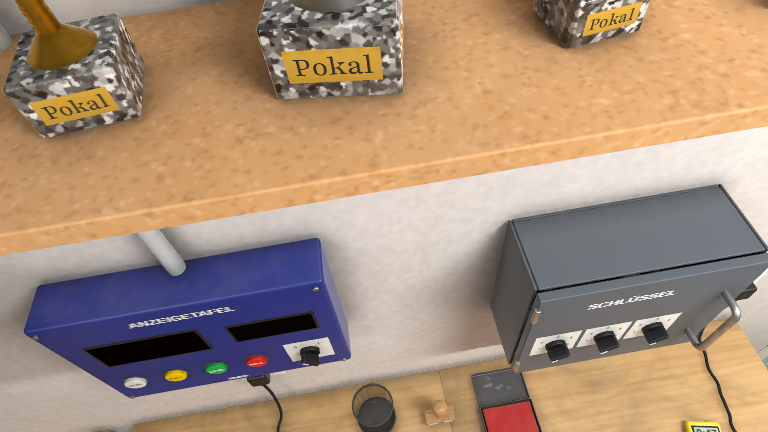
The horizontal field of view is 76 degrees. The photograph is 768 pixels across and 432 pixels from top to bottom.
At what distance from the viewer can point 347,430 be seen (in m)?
1.039

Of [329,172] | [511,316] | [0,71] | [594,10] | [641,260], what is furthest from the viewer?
[511,316]

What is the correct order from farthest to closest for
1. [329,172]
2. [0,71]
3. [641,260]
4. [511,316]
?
[511,316]
[641,260]
[0,71]
[329,172]

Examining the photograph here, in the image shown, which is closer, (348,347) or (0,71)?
(0,71)

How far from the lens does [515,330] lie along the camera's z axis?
0.729 m

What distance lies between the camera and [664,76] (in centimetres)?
28.5

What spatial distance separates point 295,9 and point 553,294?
1.536ft

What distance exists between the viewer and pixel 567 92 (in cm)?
28.3

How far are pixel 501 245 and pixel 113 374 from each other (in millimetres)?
587

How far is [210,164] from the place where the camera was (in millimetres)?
272

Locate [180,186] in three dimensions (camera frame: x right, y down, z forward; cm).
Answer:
(-10.8, -1.6, 26.4)

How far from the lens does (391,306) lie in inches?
32.54

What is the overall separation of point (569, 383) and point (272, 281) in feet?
2.490

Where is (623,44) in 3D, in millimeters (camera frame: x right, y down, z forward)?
(147, -106, 305)

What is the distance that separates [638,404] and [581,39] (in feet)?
3.173

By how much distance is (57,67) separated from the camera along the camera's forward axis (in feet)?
0.892

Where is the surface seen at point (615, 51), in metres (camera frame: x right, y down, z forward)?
(0.141, -0.100, 0.302)

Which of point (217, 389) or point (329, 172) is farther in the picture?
point (217, 389)

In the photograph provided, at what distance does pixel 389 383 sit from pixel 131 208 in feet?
3.031

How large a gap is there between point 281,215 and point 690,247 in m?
0.511

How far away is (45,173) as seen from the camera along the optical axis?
27.8 centimetres

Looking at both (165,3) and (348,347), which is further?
(348,347)

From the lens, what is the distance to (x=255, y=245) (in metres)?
0.633
